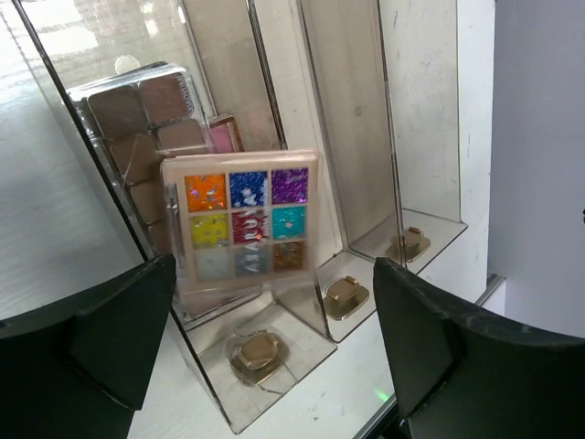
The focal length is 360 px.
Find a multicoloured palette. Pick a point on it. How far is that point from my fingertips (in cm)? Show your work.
Where the fingertips would meet: at (272, 263), depth ≈ 14.9 cm
Multicoloured palette: at (244, 212), depth ≈ 16.9 cm
Ahead = object depth − fingertip depth = 16.9 − 14.9 = 2.0 cm
Right of the fingertips ≈ -1.4 cm
Down from the fingertips ≈ -2.2 cm
Straight-line distance = √(ahead² + right² + down²) = √(2.0² + (-1.4)² + (-2.2)²) = 3.3 cm
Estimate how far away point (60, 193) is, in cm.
16.9
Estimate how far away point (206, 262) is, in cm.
17.6
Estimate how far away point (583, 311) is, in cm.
51.9
